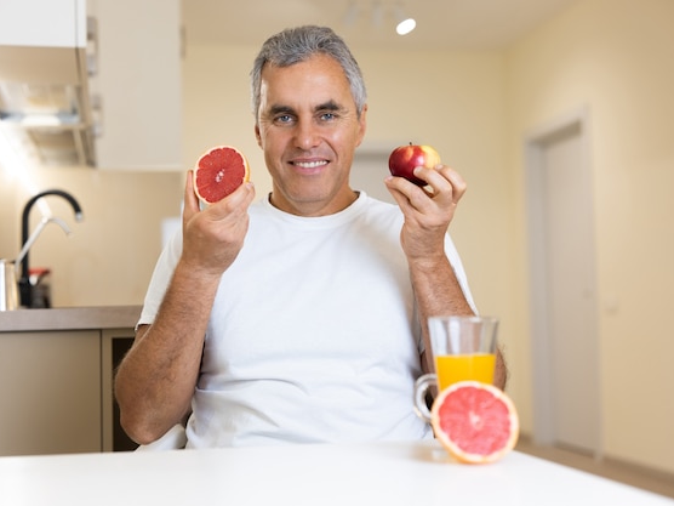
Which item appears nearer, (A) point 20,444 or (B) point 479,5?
(A) point 20,444

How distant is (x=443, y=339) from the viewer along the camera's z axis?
1024 millimetres

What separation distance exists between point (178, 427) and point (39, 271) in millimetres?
2650

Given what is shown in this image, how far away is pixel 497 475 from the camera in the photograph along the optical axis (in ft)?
3.06

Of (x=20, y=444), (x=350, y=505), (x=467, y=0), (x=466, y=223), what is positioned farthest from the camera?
(x=466, y=223)

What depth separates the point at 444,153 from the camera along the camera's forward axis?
6582mm

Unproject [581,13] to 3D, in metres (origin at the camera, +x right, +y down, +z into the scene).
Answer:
(1.39, -1.36, 5.58)

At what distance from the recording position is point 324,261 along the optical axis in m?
1.66

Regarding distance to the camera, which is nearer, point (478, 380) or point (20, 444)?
point (478, 380)

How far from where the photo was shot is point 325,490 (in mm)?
855

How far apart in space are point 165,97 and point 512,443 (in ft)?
11.4

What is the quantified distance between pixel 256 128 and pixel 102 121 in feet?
8.57

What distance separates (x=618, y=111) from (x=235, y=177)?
158 inches

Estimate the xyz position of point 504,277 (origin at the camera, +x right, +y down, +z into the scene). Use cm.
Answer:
(114, 16, 662)

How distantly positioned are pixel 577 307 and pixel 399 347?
14.6ft

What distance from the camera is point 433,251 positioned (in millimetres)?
1522

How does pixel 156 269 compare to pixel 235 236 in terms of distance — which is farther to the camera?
pixel 156 269

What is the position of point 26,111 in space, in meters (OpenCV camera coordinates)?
(-1.08, -0.49, 3.38)

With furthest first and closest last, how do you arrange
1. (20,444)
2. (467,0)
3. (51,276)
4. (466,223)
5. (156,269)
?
(466,223) → (467,0) → (51,276) → (20,444) → (156,269)

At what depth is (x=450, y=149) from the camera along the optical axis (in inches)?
261

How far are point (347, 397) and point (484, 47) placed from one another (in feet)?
17.6

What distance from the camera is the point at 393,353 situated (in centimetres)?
159

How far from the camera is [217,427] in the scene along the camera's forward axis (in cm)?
156
